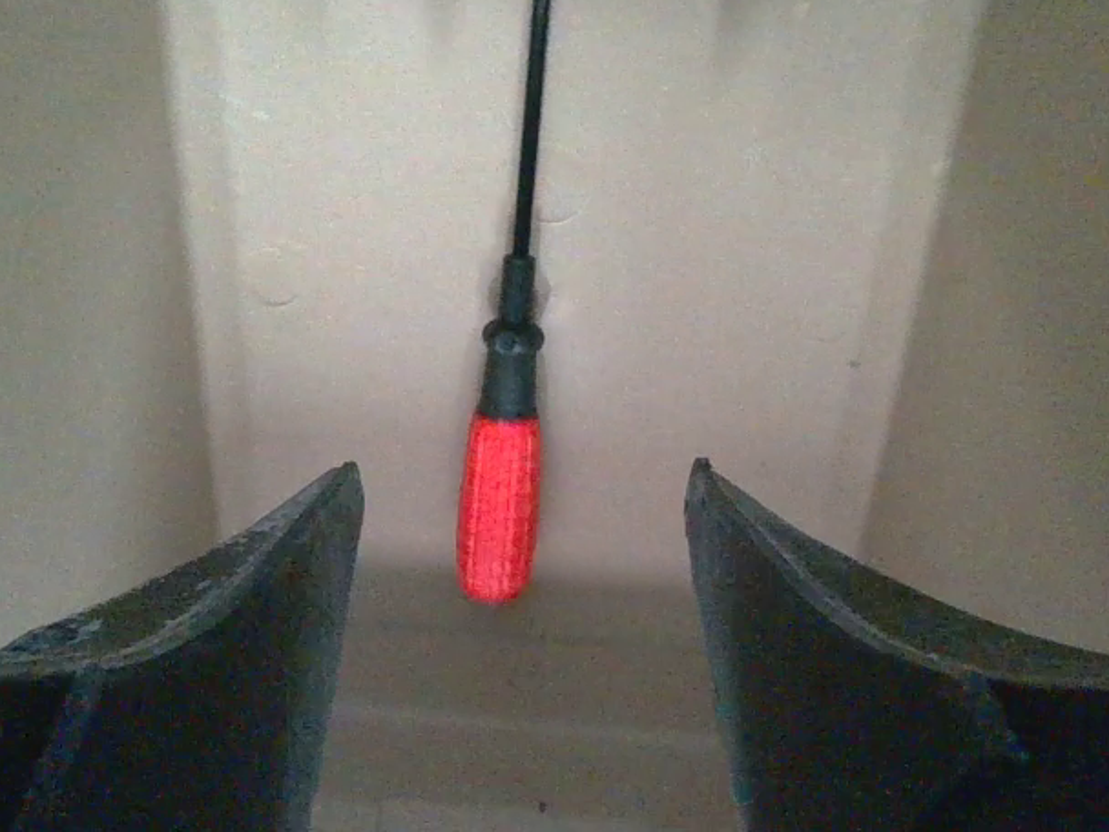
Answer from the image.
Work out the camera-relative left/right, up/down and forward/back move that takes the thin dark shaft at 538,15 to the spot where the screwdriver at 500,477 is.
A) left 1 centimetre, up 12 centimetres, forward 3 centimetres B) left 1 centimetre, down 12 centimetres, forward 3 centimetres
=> B) left 1 centimetre, down 12 centimetres, forward 3 centimetres
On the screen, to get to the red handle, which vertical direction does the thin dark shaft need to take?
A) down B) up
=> A) down
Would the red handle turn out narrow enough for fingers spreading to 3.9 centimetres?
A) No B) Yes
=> B) Yes
